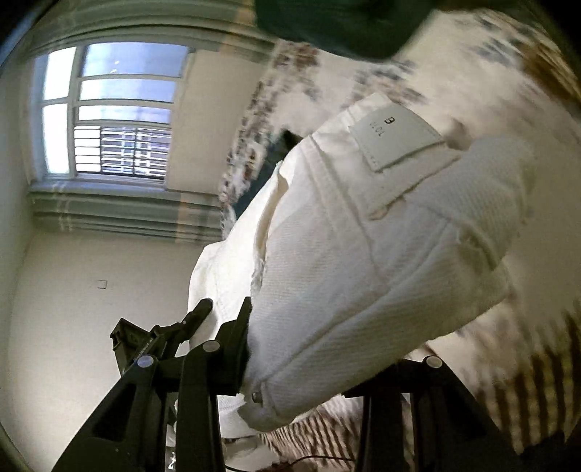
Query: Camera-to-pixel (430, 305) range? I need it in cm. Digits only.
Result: 6.6
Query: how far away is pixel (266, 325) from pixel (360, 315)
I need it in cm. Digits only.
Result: 3.9
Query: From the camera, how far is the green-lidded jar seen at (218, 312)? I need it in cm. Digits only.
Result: Not in frame
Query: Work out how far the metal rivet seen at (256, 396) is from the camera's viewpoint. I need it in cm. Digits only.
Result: 7.0
